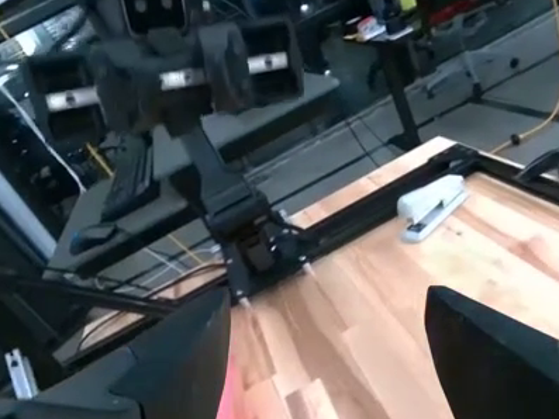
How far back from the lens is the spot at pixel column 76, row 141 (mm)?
approximately 324mm

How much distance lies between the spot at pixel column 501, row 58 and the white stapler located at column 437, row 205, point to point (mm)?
approximately 3378mm

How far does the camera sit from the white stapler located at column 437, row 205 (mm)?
approximately 656mm

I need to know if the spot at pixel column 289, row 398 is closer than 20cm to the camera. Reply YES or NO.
NO

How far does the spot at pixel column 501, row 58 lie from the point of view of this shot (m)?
approximately 3.471m

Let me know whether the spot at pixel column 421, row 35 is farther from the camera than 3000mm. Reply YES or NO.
NO

